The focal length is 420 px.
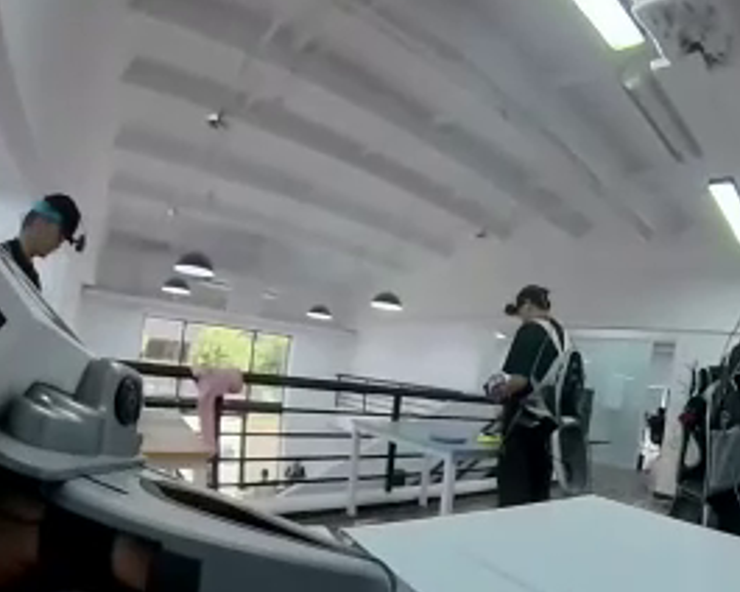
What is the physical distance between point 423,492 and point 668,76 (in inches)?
142.20

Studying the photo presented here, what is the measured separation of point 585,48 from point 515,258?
328.9 centimetres

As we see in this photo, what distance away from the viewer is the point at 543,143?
3.820 meters

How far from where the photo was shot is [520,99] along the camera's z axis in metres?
3.382

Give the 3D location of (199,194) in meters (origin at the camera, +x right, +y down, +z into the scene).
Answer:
(-2.213, -1.332, 5.915)

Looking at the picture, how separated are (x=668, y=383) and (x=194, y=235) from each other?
6703 millimetres

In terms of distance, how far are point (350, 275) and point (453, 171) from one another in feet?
7.893

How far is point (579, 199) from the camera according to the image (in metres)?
4.571

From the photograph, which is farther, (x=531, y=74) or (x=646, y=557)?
(x=531, y=74)

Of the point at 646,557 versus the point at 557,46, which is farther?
the point at 557,46

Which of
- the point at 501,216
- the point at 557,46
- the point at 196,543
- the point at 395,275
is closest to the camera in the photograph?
the point at 196,543

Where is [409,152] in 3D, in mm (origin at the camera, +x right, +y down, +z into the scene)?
(353, -1533, 4694)

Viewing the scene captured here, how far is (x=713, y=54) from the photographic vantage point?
157.4 cm

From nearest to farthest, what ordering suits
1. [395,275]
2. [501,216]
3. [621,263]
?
[621,263], [501,216], [395,275]

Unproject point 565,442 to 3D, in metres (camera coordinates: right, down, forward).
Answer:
(1.085, 0.825, 2.137)

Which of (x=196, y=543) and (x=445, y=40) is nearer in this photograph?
(x=196, y=543)

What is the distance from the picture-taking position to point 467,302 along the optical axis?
219.60 inches

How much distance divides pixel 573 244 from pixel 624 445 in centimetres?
272.5

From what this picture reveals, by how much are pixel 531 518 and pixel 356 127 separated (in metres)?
4.577

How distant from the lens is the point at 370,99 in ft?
12.751

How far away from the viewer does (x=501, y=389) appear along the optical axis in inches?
86.07

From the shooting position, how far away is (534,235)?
5.576 meters

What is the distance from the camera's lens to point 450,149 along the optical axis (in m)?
4.294
